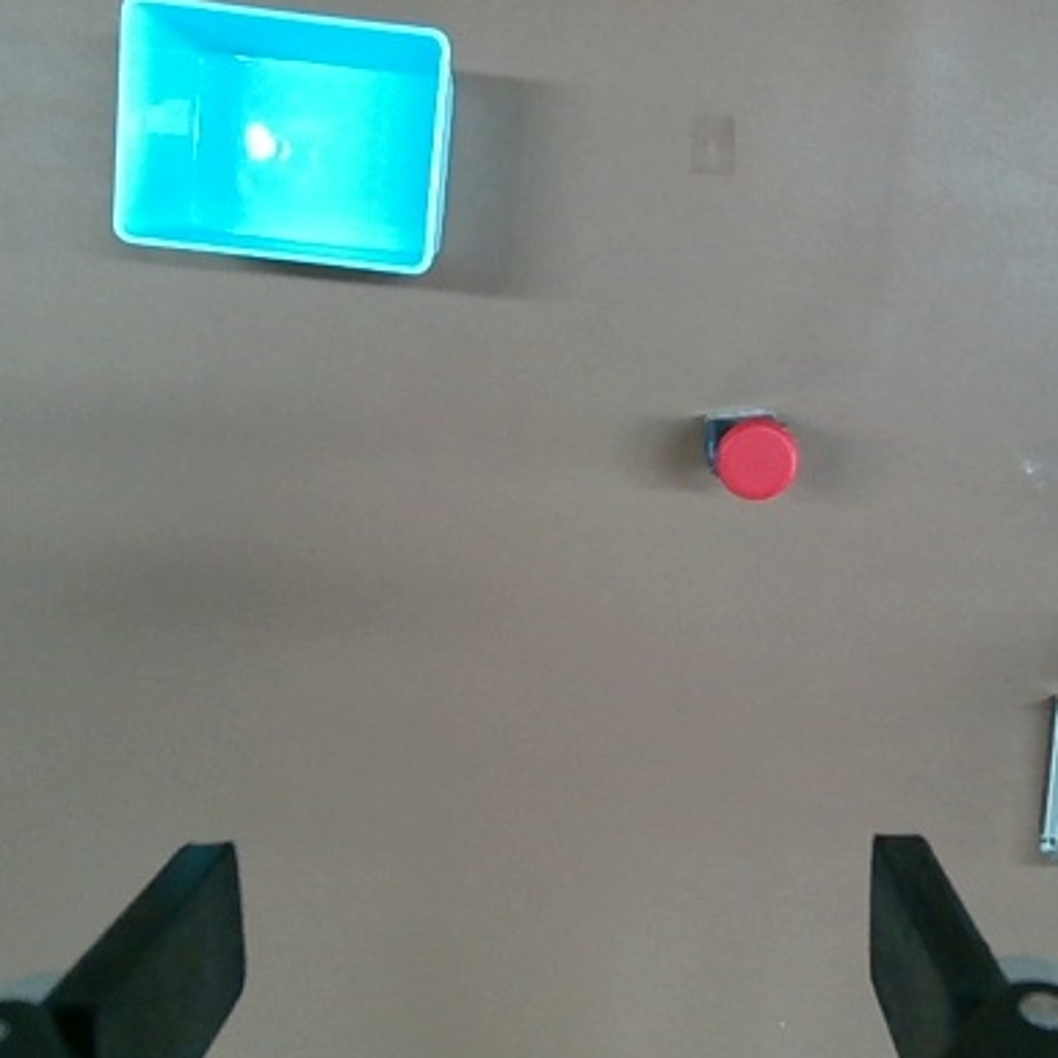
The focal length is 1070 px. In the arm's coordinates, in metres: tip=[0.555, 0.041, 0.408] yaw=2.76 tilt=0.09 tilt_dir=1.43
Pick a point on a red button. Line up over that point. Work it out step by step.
Red button: at (752, 457)
Spot straight below the gripper: (594, 439)
Offset right in the picture: about 0.076 m
Offset up in the picture: about 0.001 m
Picture right, in the arm's axes = (cos(yaw), sin(yaw)) = (cos(2.76), sin(2.76)) = (-0.928, 0.372)
Picture up, in the arm's axes = (-sin(yaw), cos(yaw)) = (-0.372, -0.928)
Move = offset right * picture right + offset up * picture up = 0.076 * (-0.928, 0.372) + 0.001 * (-0.372, -0.928) = (-0.071, 0.027) m
New position = tip + move = (0.555, 0.041) + (-0.071, 0.027) = (0.484, 0.068) m
Distance to move = sqrt((-0.071)^2 + 0.027^2) = 0.076 m
Already lined up (within 0.02 m)? 0.076 >= 0.02, so no
